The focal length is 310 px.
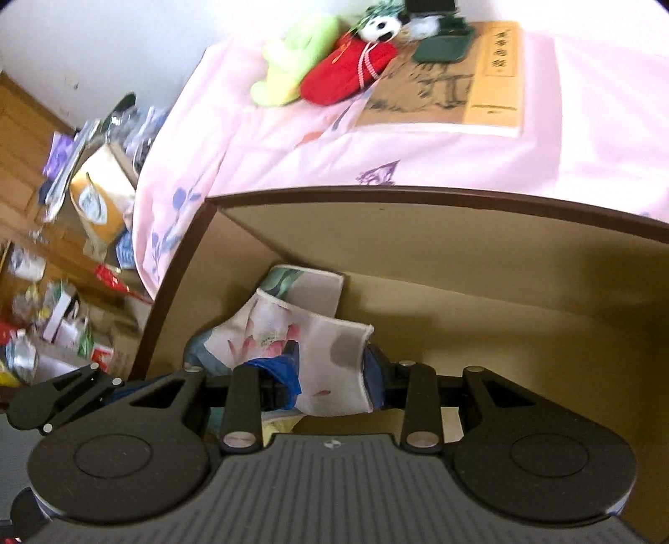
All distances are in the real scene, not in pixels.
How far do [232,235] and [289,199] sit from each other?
0.082m

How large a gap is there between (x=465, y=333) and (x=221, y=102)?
0.543 metres

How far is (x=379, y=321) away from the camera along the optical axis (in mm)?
223

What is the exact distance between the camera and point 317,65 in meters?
0.390

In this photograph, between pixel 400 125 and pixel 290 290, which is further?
pixel 400 125

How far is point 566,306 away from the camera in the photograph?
0.505 ft

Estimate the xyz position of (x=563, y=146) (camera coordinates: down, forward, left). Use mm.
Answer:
(-107, 195, -195)

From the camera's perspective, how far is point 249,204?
19.4 cm

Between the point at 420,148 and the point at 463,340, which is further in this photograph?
the point at 420,148

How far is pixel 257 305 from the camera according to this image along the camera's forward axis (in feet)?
0.668

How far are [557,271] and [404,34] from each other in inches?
14.87

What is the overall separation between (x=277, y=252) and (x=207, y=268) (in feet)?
0.225

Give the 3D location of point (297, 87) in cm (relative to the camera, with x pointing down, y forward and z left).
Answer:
(-27.0, 39.6, 5.3)

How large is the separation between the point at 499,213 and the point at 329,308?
14.9 centimetres

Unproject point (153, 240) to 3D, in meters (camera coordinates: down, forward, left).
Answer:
(-0.058, 0.505, 0.335)

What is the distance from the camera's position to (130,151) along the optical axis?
1.898 ft

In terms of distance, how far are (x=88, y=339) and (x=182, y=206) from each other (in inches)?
59.18

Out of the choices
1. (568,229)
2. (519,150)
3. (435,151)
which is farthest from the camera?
(435,151)

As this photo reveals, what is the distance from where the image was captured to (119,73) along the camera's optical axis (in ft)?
2.303

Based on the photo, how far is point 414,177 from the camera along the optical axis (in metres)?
0.256

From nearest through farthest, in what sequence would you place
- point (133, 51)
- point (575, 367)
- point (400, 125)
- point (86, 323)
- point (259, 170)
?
1. point (575, 367)
2. point (400, 125)
3. point (259, 170)
4. point (133, 51)
5. point (86, 323)

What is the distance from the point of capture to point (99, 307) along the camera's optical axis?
1570 mm

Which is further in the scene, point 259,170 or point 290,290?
point 259,170
